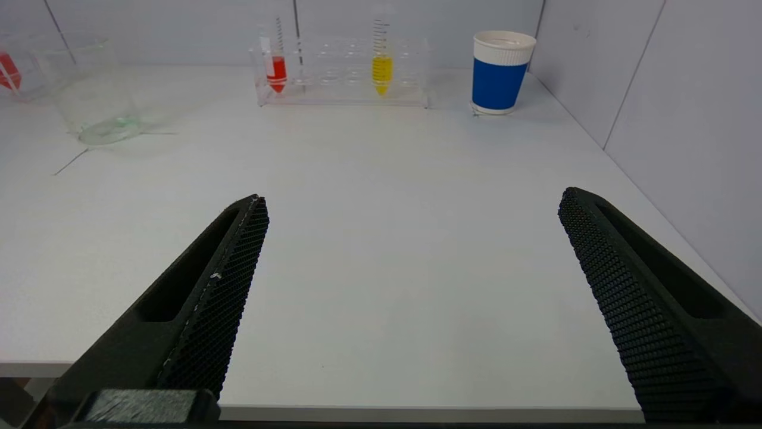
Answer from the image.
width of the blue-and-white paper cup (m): 0.064
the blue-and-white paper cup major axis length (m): 0.110
